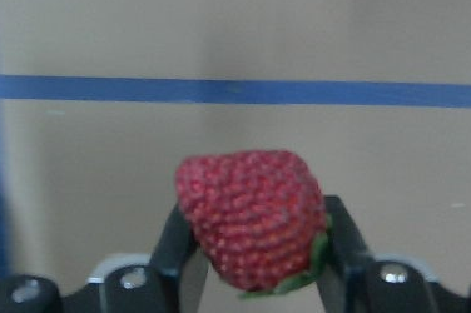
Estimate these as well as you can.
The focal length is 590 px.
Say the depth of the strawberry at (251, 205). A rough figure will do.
13 cm, roughly.

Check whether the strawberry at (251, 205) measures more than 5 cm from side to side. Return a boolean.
false

